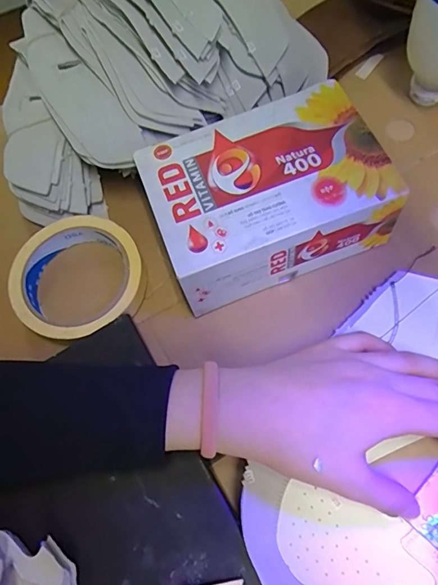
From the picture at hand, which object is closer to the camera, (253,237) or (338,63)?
(253,237)

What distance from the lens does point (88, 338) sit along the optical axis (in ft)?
1.007

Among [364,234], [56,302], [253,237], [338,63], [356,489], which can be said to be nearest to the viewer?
[356,489]

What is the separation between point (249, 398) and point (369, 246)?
160 mm

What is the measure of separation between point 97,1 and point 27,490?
1.111 feet

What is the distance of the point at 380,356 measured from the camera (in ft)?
0.901

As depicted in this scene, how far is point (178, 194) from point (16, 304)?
14.4 cm

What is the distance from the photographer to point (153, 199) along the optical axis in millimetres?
290

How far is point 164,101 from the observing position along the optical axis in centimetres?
31.5

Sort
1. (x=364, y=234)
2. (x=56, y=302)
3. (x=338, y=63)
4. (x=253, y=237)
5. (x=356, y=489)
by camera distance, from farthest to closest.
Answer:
1. (x=338, y=63)
2. (x=56, y=302)
3. (x=364, y=234)
4. (x=253, y=237)
5. (x=356, y=489)

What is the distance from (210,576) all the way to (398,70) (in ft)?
1.408

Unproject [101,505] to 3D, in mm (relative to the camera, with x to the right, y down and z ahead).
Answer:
(-71, 128, 262)

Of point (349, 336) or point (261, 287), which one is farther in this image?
point (261, 287)

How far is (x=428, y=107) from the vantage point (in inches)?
14.91

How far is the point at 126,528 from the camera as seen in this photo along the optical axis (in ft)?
0.842

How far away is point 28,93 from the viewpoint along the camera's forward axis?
369 millimetres

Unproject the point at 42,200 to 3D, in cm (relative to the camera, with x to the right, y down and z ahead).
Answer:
(-13.8, -7.2, 34.1)

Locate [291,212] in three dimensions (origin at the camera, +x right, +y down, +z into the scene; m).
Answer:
(0.046, -0.050, 0.276)

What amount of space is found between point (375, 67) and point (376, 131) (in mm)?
75

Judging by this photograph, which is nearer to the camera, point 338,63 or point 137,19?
point 137,19

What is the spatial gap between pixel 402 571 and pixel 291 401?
0.400 ft

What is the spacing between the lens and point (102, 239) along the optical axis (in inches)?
13.71

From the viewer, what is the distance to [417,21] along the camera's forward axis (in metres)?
0.328
